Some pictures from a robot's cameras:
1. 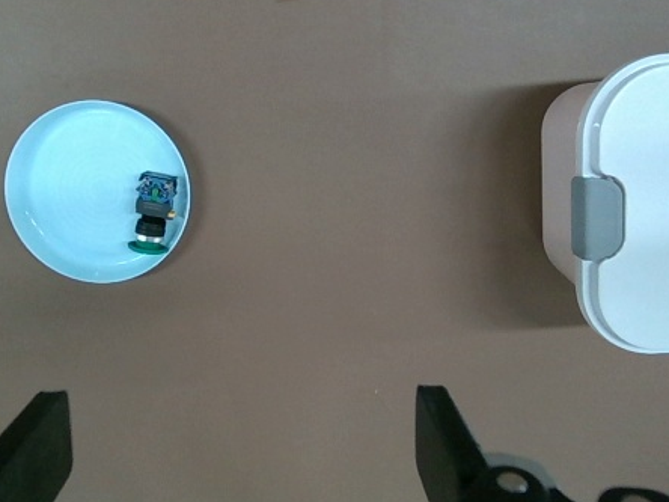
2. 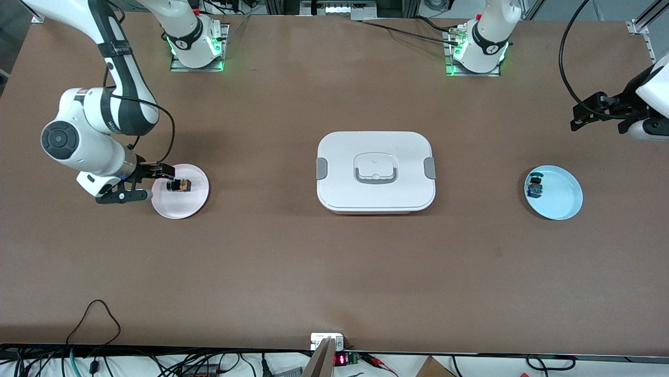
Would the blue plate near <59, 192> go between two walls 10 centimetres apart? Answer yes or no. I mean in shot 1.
No.

